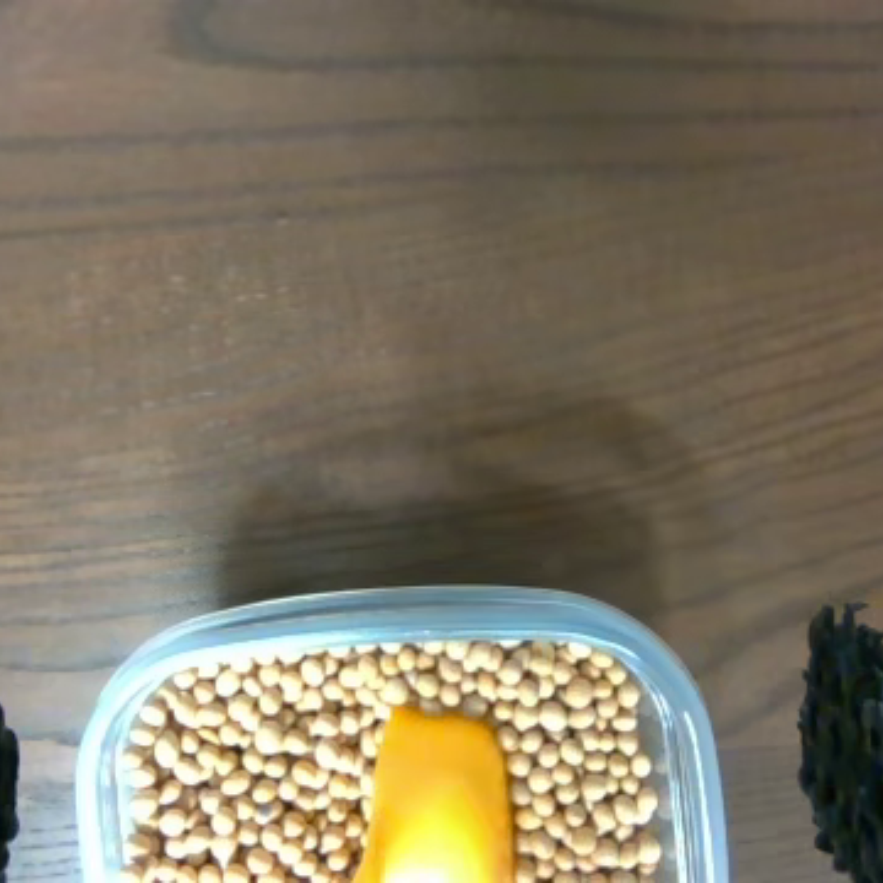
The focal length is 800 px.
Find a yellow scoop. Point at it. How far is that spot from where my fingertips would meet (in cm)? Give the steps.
Where the fingertips would meet: at (376, 730), depth ≈ 9.5 cm
Yellow scoop: at (442, 842), depth ≈ 18.5 cm
Ahead = object depth - fingertip depth = 18.5 - 9.5 = 9.0 cm
Right of the fingertips ≈ 1.5 cm
Down from the fingertips ≈ 6.0 cm
Distance = √(ahead² + right² + down²) = √(9.0² + 1.5² + 6.0²) = 10.9 cm
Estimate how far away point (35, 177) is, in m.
0.27
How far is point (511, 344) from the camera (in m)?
0.26
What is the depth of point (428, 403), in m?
0.27
